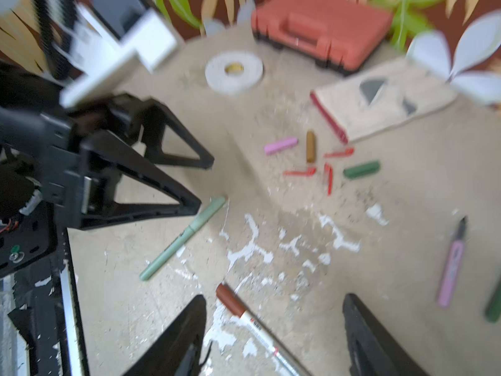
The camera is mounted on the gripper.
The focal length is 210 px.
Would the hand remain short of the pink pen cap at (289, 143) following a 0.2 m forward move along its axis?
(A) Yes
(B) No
A
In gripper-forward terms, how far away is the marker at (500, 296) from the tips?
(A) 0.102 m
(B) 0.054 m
A
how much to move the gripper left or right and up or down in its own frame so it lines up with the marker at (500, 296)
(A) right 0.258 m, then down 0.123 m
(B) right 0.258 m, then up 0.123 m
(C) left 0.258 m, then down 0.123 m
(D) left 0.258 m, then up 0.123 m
A
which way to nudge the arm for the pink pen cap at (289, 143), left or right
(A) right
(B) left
A
